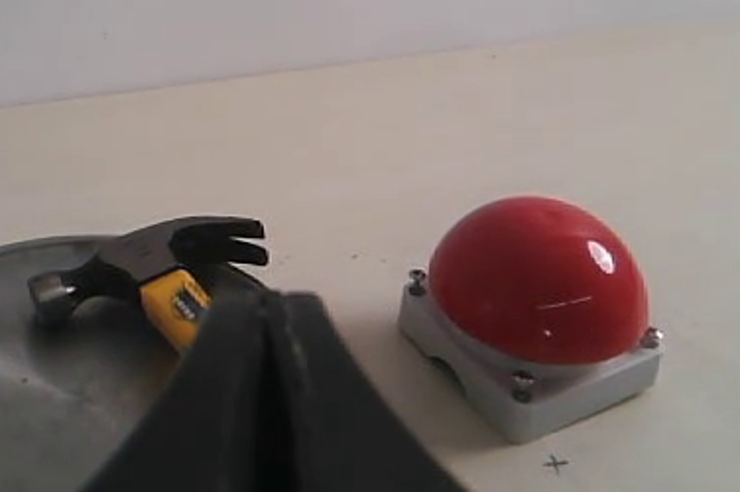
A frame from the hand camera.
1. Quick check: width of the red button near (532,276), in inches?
Close to 3.3 inches.
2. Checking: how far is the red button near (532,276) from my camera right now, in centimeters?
The depth is 38.9 centimeters.
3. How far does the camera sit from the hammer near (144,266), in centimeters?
44.0 centimeters, roughly.
